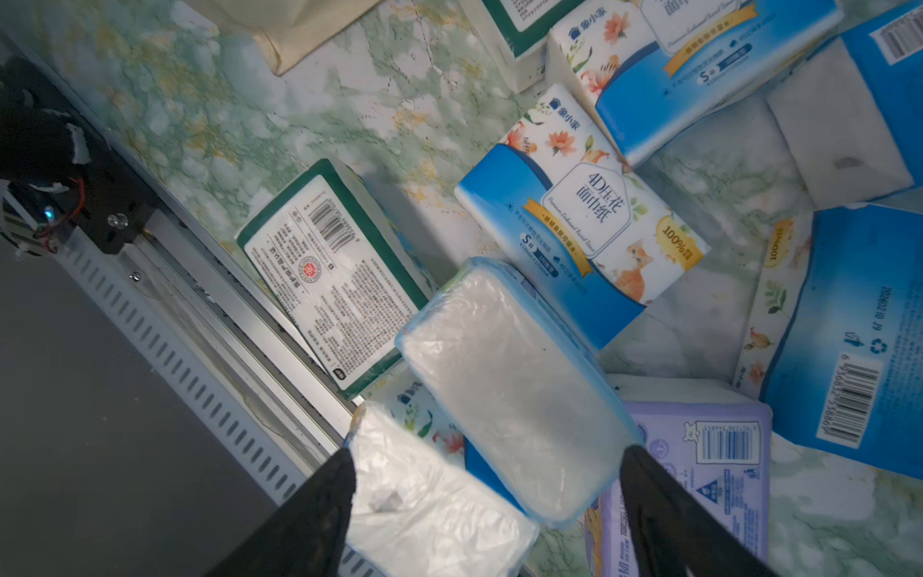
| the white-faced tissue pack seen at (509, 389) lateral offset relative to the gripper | Right by 1.2 cm |
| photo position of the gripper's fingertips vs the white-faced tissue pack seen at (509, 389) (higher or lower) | Lower |
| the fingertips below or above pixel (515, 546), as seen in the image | Above |
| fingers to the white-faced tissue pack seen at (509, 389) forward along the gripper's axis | 3.9 cm |
